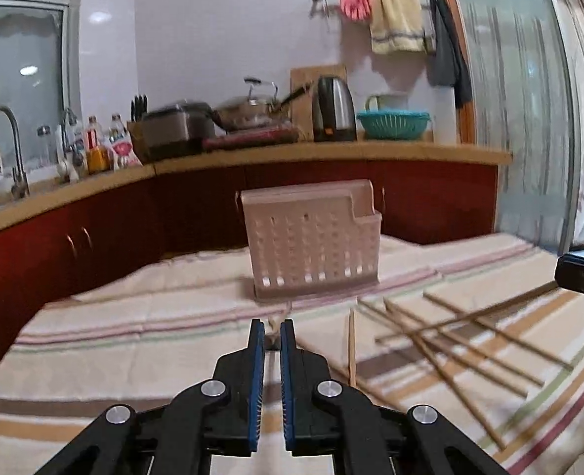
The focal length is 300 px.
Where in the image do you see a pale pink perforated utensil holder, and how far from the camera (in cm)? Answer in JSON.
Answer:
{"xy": [311, 242], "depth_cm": 38.8}

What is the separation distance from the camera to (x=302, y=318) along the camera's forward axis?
372mm

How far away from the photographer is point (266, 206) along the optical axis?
36.6cm

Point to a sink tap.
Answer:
(18, 156)

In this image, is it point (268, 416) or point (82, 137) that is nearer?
point (268, 416)

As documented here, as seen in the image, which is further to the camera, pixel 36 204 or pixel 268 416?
pixel 36 204

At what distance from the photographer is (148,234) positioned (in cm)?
96.0

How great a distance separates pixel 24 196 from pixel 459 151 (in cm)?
142.2

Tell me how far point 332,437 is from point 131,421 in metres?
0.048

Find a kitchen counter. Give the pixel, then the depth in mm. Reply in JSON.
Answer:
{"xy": [321, 153], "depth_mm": 795}

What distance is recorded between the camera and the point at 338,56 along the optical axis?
1.185 metres

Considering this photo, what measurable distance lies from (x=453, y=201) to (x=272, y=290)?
598 millimetres

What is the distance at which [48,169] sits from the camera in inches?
39.14

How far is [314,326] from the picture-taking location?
0.353 meters

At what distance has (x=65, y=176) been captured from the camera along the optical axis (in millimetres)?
1034

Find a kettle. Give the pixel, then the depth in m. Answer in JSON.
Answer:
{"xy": [333, 108], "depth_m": 0.891}

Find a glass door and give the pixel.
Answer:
(543, 108)

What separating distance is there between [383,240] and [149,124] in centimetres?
96.4

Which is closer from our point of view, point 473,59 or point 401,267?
point 401,267

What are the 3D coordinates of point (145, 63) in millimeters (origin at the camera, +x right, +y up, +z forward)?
(-847, 1049, 1442)

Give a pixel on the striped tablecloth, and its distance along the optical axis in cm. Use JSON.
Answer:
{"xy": [124, 380], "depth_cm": 26.4}

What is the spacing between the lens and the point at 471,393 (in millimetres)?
220

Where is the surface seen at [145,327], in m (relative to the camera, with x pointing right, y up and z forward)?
(-0.195, -0.119, 0.360)
